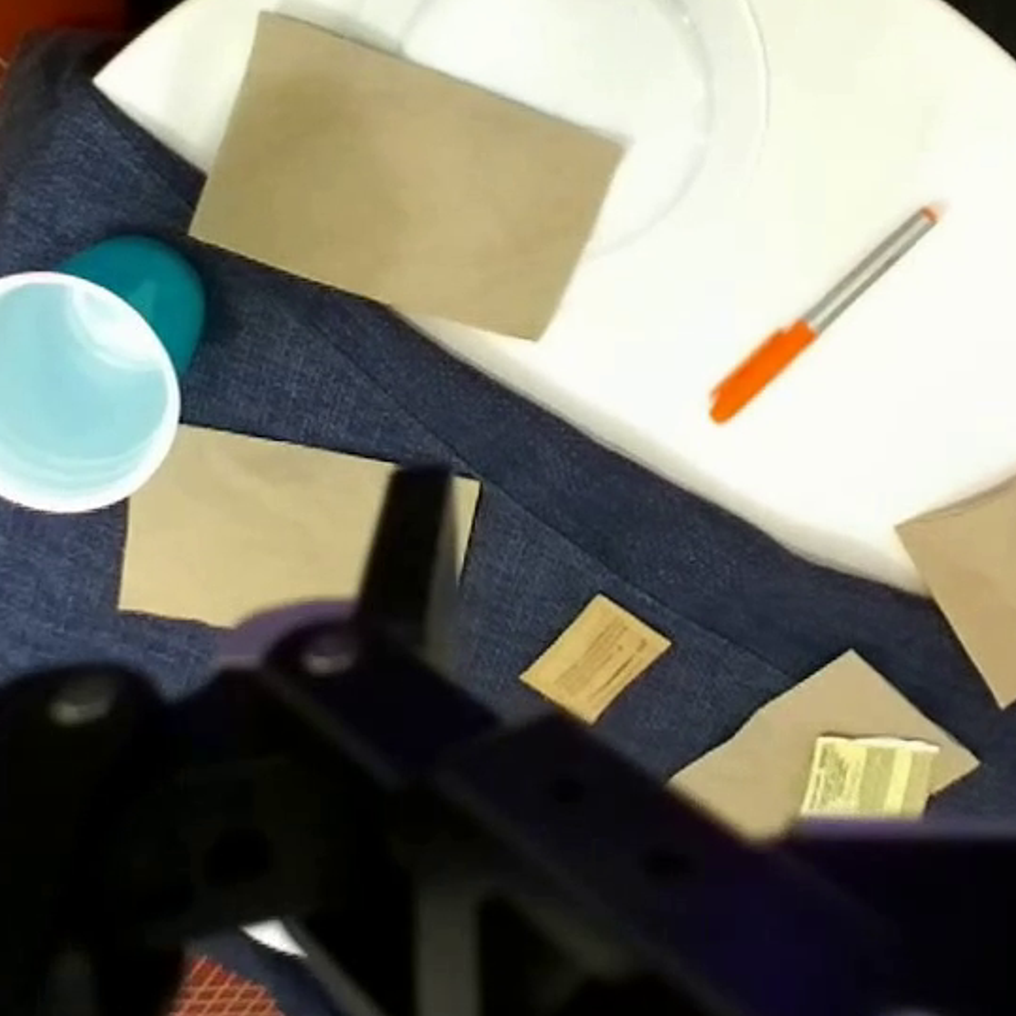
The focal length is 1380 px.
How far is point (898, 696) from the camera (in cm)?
69.5
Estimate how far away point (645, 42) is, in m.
0.591
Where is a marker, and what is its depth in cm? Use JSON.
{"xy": [792, 340], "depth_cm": 63.5}
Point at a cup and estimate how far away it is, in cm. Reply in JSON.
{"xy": [65, 344], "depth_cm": 55.6}
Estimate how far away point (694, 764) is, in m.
0.711
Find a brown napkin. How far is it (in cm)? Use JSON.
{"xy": [408, 189], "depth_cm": 60.7}
